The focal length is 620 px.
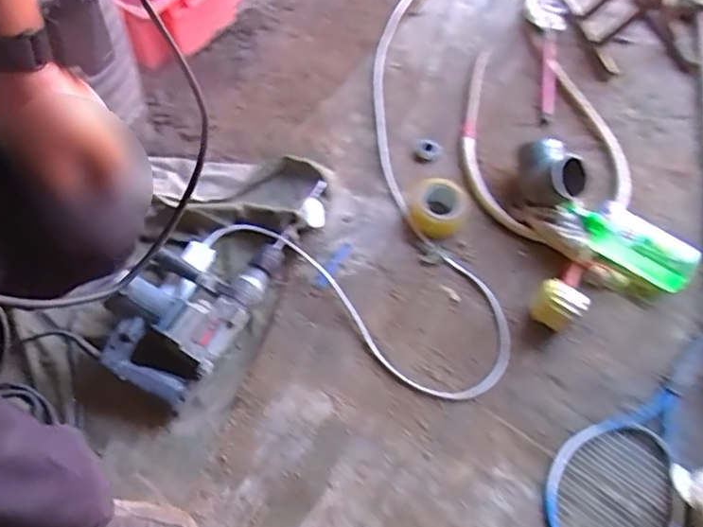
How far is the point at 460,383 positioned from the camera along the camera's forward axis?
1136 millimetres

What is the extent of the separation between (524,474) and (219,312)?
0.601m

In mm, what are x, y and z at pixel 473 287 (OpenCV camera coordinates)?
(242, 47, 1236)

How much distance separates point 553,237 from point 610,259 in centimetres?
12.6

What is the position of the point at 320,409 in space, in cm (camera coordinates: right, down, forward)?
(-5.5, 25.6, 109.6)

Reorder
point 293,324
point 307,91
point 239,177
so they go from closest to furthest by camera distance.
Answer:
1. point 293,324
2. point 239,177
3. point 307,91

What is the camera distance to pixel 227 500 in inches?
39.80

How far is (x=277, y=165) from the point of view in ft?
4.509

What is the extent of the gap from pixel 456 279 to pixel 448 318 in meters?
0.089

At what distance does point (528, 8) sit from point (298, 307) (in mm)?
1041

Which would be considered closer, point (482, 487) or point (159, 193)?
point (482, 487)

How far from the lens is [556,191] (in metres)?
1.262

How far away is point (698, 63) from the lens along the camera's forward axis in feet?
5.028

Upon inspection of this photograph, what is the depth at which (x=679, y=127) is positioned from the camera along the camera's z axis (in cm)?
144.4

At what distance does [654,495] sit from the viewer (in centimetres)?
104.4

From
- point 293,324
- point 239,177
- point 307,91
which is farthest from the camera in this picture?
point 307,91

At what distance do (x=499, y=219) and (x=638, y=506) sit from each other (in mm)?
594

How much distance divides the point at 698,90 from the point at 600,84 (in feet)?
0.766

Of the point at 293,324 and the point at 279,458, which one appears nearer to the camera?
the point at 279,458

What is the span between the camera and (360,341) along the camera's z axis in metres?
1.169

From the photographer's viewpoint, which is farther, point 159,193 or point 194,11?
point 194,11

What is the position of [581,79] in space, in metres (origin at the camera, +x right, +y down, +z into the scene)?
(0.560, -0.449, 1.520)

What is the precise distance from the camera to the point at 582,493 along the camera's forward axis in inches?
41.24
